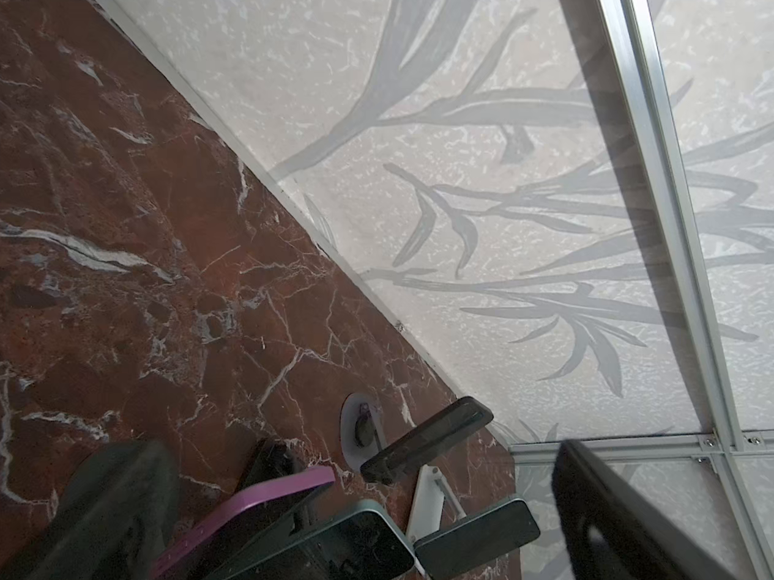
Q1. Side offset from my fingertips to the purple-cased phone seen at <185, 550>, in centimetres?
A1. Left by 8.1 centimetres.

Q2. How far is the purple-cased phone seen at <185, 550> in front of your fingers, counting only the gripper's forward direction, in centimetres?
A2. Around 4.9 centimetres.

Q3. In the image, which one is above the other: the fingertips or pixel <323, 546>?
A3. The fingertips.

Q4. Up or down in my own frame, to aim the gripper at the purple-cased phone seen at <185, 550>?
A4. Down.

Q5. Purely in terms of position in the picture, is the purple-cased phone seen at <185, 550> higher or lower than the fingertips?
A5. Lower.

